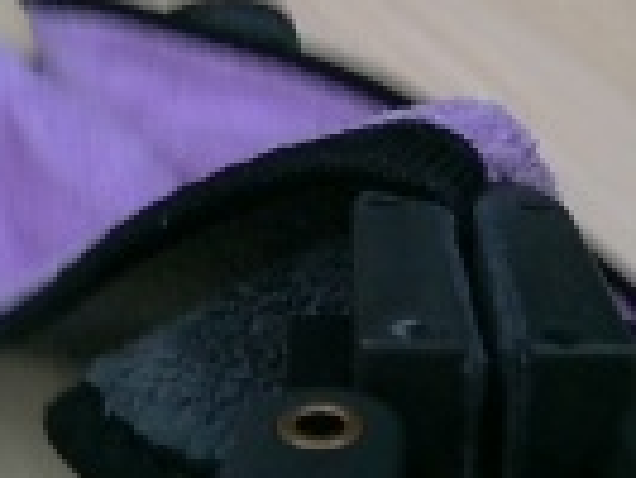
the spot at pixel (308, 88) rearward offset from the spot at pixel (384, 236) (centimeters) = 20.4
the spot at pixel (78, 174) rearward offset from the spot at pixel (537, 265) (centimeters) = 18.4
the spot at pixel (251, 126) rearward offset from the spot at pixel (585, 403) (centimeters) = 21.6
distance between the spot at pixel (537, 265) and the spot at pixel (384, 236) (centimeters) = 1.5
